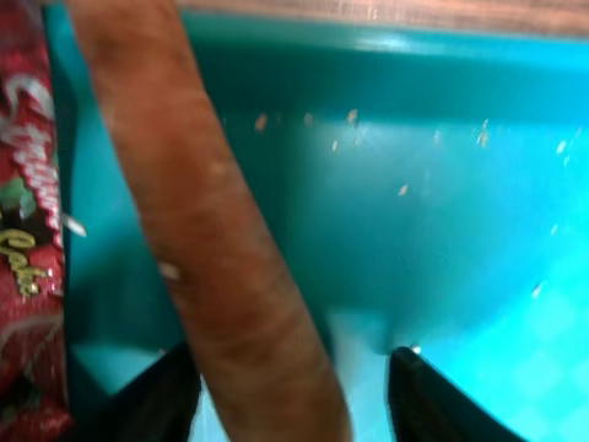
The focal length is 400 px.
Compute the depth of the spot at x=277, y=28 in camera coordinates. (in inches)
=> 3 in
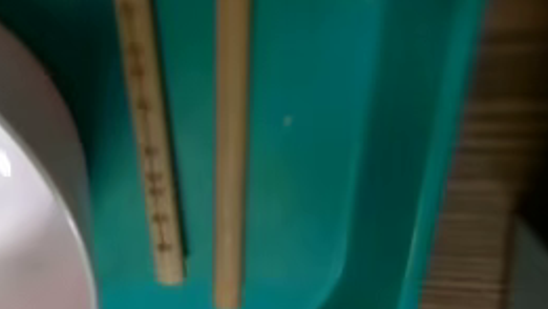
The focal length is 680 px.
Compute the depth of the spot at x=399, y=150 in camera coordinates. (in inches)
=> 6 in
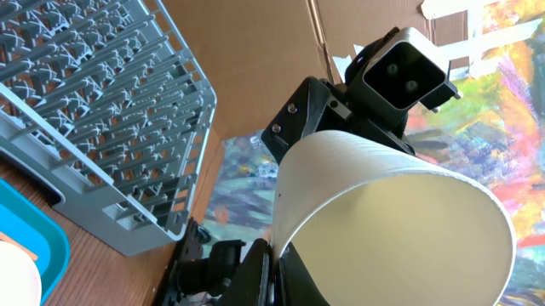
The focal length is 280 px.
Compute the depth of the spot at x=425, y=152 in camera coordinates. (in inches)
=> 39 in
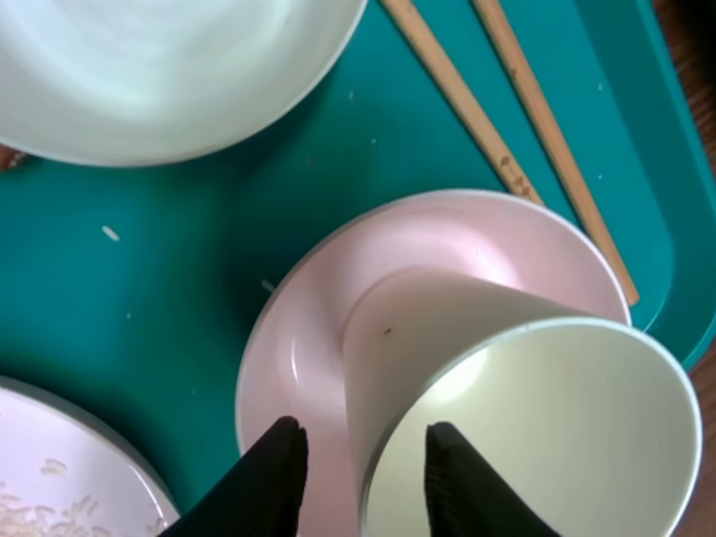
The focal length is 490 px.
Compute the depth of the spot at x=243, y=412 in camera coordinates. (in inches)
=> 5 in
